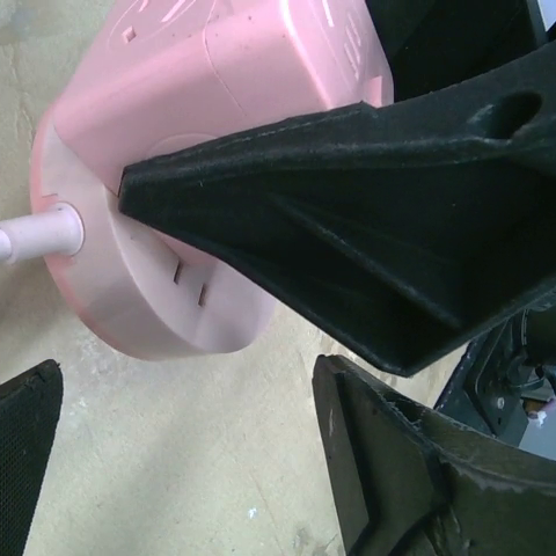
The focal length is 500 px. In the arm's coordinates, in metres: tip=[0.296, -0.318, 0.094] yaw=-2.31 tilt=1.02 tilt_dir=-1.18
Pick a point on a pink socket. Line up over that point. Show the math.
Pink socket: pixel (202, 68)
Spot straight below the gripper: (189, 362)
Gap right in the image ≈ -0.031 m (measured in the arm's xy plane; from this camera angle, the point appears right of the landing spot)
Gap up in the image ≈ 0.061 m
Image right, in the arm's axes = (cos(yaw), sin(yaw)) = (cos(-2.31), sin(-2.31)) = (-0.674, -0.739)
Image up, in the arm's axes = (-sin(yaw), cos(yaw)) = (0.739, -0.674)
Move = gap right · image right + gap up · image up = -0.031 · (-0.674, -0.739) + 0.061 · (0.739, -0.674) = (0.066, -0.018) m
Goal = tip + move = (0.296, -0.318) + (0.066, -0.018) = (0.362, -0.336) m
Distance to move = √(0.066² + (-0.018)²) = 0.068 m
Lined up before the move (within 0.02 m)? 0.068 ≥ 0.02, so no
